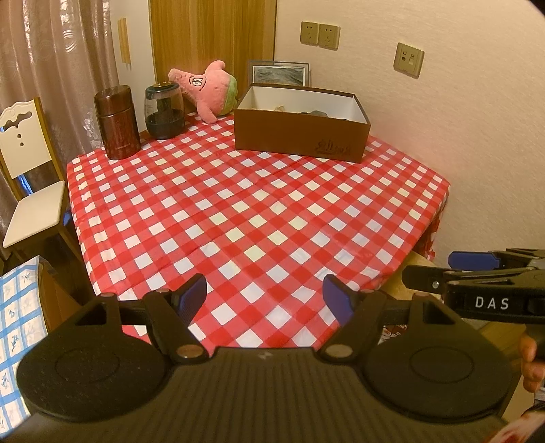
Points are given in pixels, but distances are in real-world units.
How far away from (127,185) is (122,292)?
29.2 cm

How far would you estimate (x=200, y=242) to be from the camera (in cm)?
43.6

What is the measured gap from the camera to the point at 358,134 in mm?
572

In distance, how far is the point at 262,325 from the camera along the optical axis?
33.1 cm

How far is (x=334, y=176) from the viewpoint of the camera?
0.58 metres

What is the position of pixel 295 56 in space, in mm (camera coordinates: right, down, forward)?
(117, -617, 829)

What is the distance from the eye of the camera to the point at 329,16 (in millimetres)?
627

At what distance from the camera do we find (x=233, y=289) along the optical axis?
37.2 cm

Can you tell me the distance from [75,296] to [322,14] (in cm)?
168.1

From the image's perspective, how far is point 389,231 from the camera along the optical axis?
0.46 m

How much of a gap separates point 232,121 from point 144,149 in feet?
0.95

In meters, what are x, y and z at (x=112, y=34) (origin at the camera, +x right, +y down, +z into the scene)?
(-0.858, -1.027, 0.952)

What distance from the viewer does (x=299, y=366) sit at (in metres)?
0.06

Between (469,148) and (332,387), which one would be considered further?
(469,148)

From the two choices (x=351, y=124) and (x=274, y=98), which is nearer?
(x=351, y=124)

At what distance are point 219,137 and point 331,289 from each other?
0.66m

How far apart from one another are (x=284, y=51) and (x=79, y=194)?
87.7 cm

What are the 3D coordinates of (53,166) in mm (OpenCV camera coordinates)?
(-1185, -286, 1041)

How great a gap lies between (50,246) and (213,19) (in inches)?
61.35

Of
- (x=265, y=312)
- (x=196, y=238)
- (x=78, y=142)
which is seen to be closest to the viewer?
(x=265, y=312)

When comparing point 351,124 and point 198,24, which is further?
point 198,24

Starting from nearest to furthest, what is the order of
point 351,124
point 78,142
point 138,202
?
point 138,202
point 351,124
point 78,142

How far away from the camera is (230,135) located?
70.9cm
